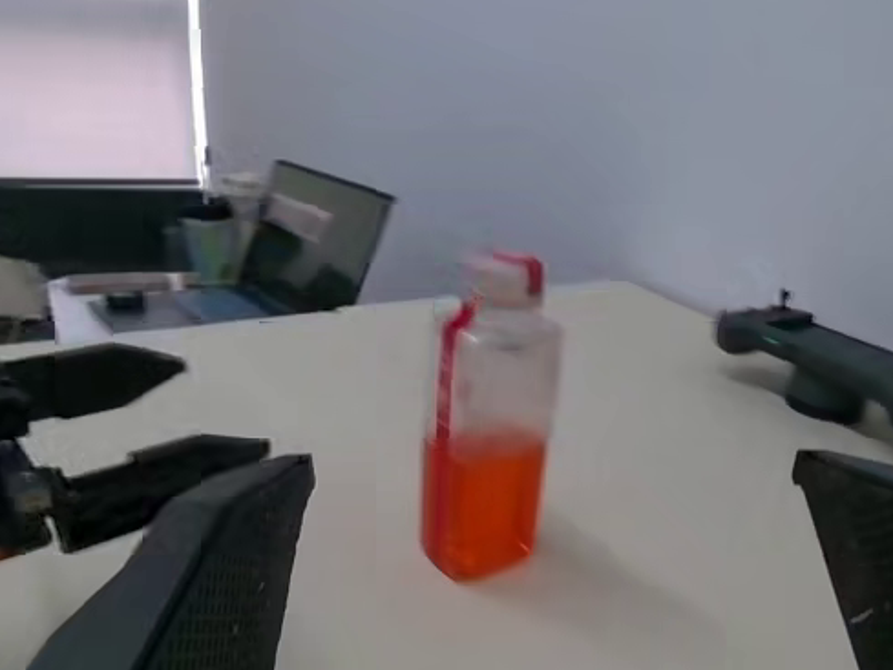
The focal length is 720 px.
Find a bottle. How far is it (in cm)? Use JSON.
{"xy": [499, 353], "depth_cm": 30.9}
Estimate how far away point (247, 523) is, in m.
0.079
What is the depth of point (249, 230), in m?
1.204
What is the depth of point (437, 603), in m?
0.347
